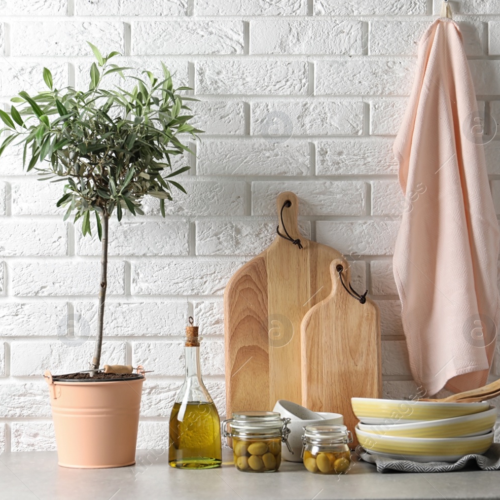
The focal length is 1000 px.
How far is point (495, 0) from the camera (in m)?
1.88
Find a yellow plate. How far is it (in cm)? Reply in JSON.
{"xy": [411, 410], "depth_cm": 163.2}
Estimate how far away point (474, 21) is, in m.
1.88
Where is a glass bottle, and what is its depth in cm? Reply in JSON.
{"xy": [193, 415], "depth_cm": 166.9}
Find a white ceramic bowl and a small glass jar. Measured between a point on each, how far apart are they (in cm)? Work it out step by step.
White ceramic bowl: pixel (301, 425), depth ≈ 167.2 cm
Small glass jar: pixel (256, 439), depth ≈ 162.8 cm
Gap in the image plane ≈ 8.0 cm
Depth gap = 167.2 - 162.8 = 4.4 cm
Distance = sqrt(gap in the image plane^2 + depth gap^2) = sqrt(8.0^2 + 4.4^2) = 9.1 cm
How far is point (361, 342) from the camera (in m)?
1.79
